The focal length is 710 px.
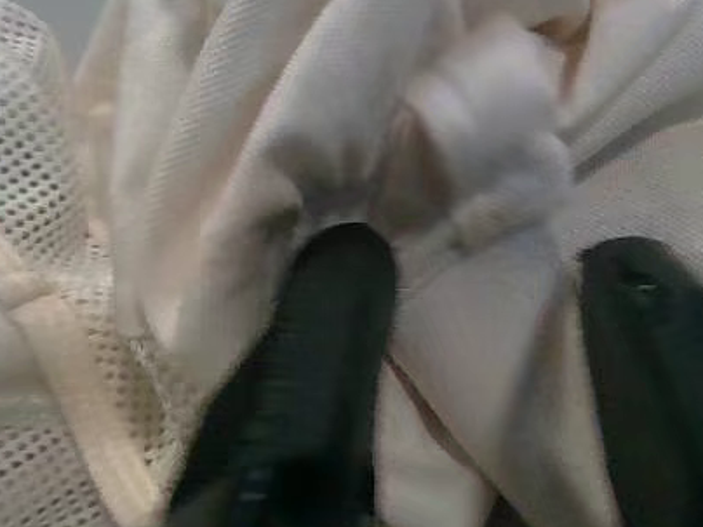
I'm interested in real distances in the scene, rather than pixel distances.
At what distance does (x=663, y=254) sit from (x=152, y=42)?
0.09 meters

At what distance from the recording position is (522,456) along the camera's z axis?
0.10 m

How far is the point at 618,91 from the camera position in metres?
0.10

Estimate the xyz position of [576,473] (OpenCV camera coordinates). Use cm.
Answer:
(3.2, 3.0, 9.8)

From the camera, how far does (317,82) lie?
0.274 feet

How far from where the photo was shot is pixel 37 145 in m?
0.12

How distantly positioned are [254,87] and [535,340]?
0.172 ft

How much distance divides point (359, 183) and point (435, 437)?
39 millimetres

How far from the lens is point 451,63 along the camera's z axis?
9.4 cm

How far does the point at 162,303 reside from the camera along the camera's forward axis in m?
0.10

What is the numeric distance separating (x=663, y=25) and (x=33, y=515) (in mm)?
117

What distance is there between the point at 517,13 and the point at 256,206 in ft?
0.15

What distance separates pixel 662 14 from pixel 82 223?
0.327 ft

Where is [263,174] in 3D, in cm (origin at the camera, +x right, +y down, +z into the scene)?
(-1.1, -1.1, 8.8)

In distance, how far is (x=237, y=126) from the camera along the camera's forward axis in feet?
0.31

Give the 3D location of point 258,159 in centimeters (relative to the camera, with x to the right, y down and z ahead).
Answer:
(-1.1, -1.3, 8.7)

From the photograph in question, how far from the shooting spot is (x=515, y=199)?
0.323 ft

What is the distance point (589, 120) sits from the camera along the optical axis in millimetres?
99
